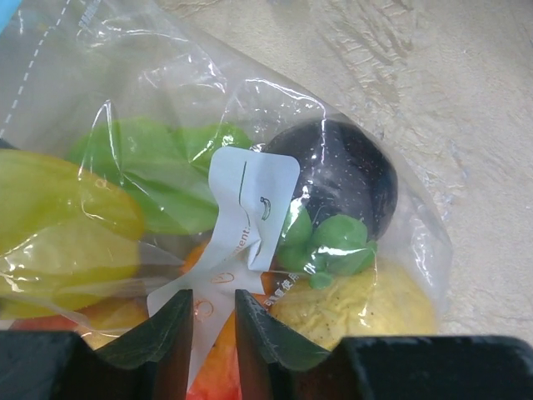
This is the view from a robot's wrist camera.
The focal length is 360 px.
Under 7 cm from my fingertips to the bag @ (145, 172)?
Yes.
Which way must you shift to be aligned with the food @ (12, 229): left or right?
Should be left.
